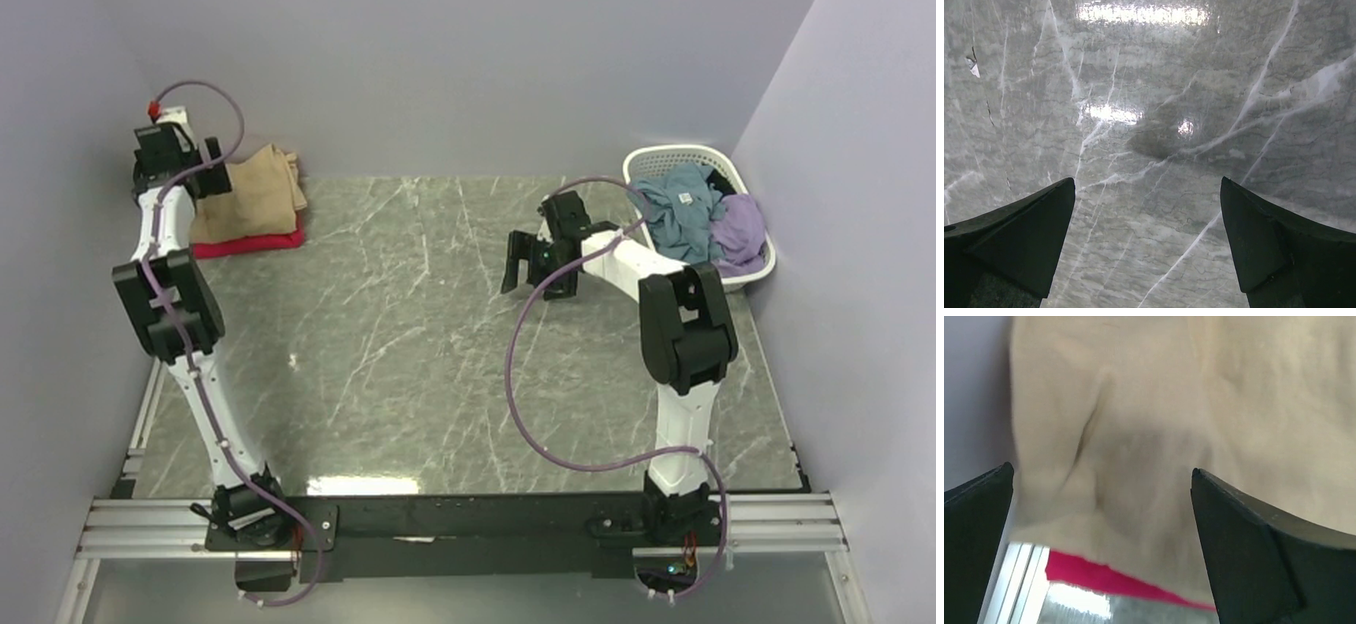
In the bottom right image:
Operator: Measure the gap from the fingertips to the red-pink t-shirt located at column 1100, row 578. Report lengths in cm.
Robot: 12.6 centimeters
